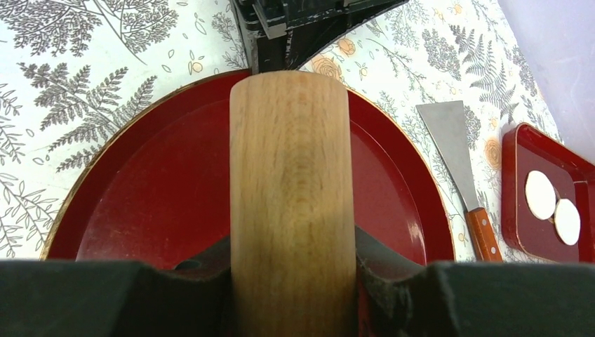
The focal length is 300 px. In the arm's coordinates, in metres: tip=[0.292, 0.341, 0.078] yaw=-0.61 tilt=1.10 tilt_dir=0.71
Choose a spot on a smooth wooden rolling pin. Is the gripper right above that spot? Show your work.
Smooth wooden rolling pin: at (290, 143)
Where the gripper would land: (250, 214)
Gap right in the image ≈ -0.035 m (measured in the arm's xy plane; from this camera angle, the point appears right of the landing spot)
Gap up in the image ≈ 0.013 m
Image right, in the arm's axes = (cos(yaw), sin(yaw)) = (cos(-0.61), sin(-0.61)) = (0.820, -0.573)
Image up, in the arm's axes = (-sin(yaw), cos(yaw)) = (0.573, 0.820)
Move = gap right · image right + gap up · image up = -0.035 · (0.820, -0.573) + 0.013 · (0.573, 0.820) = (-0.021, 0.031) m
Target = tip + move = (0.292, 0.341) + (-0.021, 0.031) = (0.271, 0.372) m
Distance to move = √((-0.021)² + 0.031²) = 0.037 m
Lined up (within 0.02 m)? 0.037 ≥ 0.02, so no
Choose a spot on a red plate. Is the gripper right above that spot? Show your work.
Red plate: at (145, 210)
Where the gripper would land: (250, 214)
Gap right in the image ≈ -0.069 m
Gap up in the image ≈ 0.002 m
Image right, in the arm's axes = (cos(yaw), sin(yaw)) = (cos(-0.61), sin(-0.61)) = (0.820, -0.573)
Image up, in the arm's axes = (-sin(yaw), cos(yaw)) = (0.573, 0.820)
Move = gap right · image right + gap up · image up = -0.069 · (0.820, -0.573) + 0.002 · (0.573, 0.820) = (-0.055, 0.041) m
Target = tip + move = (0.292, 0.341) + (-0.055, 0.041) = (0.237, 0.382) m
Distance to move = √((-0.055)² + 0.041²) = 0.069 m
Lined up (within 0.02 m)? 0.069 ≥ 0.02, so no
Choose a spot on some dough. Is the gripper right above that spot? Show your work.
Dough: at (539, 192)
Where the gripper would land: (250, 214)
Gap right in the image ≈ 0.400 m
Gap up in the image ≈ 0.033 m
Image right, in the arm's axes = (cos(yaw), sin(yaw)) = (cos(-0.61), sin(-0.61)) = (0.820, -0.573)
Image up, in the arm's axes = (-sin(yaw), cos(yaw)) = (0.573, 0.820)
Move = gap right · image right + gap up · image up = 0.400 · (0.820, -0.573) + 0.033 · (0.573, 0.820) = (0.347, -0.202) m
Target = tip + move = (0.292, 0.341) + (0.347, -0.202) = (0.639, 0.139) m
Distance to move = √(0.347² + (-0.202)²) = 0.402 m
Lined up (within 0.02 m)? 0.402 ≥ 0.02, so no
